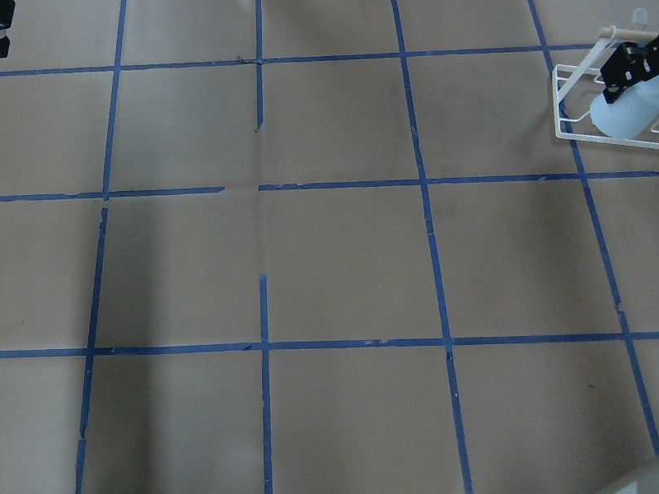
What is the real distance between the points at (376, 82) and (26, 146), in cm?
58.4
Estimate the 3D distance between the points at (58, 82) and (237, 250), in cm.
44.0
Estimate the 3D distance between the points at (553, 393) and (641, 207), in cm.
31.1
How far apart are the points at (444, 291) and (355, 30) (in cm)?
47.1
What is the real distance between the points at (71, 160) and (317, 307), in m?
0.453
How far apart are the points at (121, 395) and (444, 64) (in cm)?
71.8
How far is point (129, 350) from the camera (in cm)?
79.5
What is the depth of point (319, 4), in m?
1.031
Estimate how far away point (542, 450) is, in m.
0.717
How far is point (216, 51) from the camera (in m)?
0.994
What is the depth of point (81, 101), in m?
0.973
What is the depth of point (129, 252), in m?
0.854
